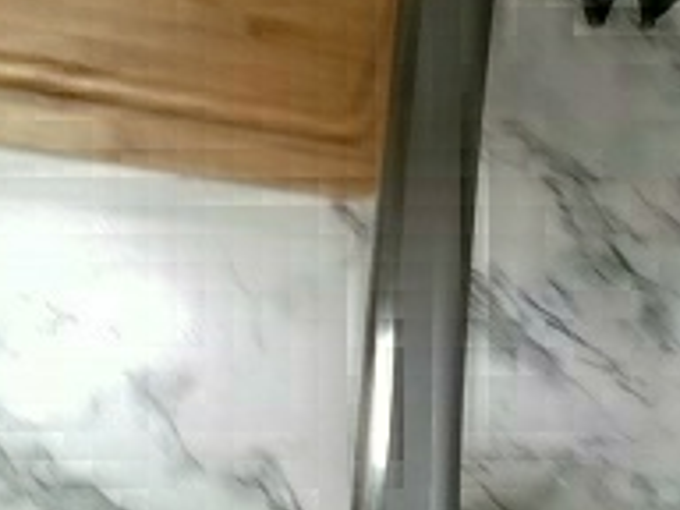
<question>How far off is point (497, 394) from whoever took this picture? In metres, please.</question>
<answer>0.334 m</answer>
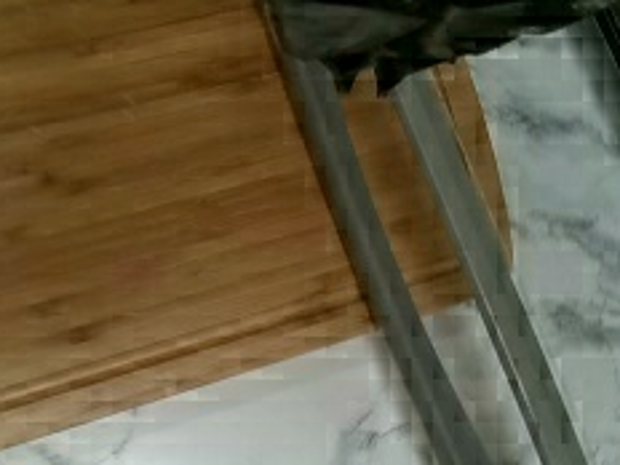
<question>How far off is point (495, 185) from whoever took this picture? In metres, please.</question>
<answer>0.422 m</answer>
